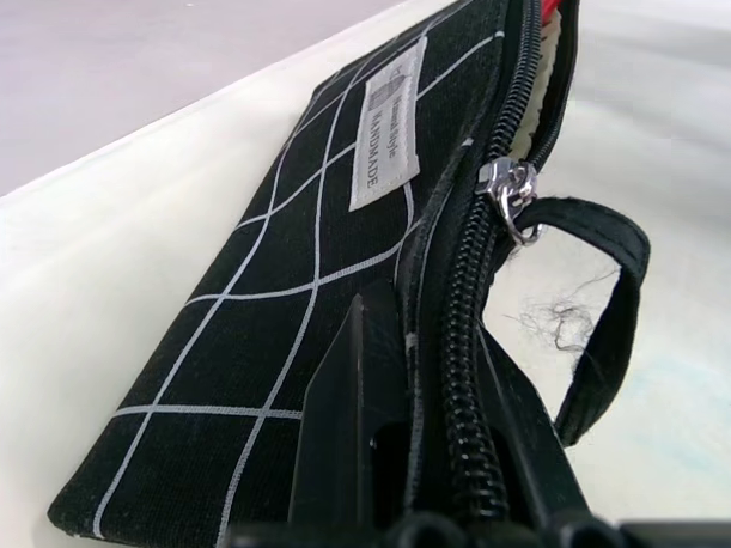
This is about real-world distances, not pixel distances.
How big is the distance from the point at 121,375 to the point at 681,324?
0.654 feet

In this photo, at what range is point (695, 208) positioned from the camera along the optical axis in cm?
22.3

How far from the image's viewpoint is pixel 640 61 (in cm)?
32.9

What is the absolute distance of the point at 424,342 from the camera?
0.234 feet

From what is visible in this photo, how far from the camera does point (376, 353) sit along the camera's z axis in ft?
0.23

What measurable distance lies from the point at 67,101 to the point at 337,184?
8.83 inches

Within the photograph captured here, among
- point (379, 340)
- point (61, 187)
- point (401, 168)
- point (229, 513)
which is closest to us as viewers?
point (379, 340)

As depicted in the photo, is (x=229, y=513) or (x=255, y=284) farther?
(x=255, y=284)

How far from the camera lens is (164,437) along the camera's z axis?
12.2cm

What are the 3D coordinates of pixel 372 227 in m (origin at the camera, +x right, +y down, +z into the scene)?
(0.002, -0.012, 0.125)

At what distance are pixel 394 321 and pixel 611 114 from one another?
267mm

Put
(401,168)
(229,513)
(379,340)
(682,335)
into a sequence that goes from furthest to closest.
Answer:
(682,335), (401,168), (229,513), (379,340)

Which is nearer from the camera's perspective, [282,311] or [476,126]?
[476,126]

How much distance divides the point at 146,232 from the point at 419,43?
0.13m

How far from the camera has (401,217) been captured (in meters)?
0.12

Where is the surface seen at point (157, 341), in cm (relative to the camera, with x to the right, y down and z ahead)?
(-7.1, 2.3, 15.9)

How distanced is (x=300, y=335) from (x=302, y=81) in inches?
8.74

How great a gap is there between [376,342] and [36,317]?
0.501ft

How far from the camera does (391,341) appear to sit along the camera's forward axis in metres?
0.07

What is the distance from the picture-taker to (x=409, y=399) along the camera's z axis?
6.7cm

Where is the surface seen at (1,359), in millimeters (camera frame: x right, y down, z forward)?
(-121, 29, 155)

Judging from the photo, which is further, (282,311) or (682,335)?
(682,335)

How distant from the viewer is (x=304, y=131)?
0.20 meters
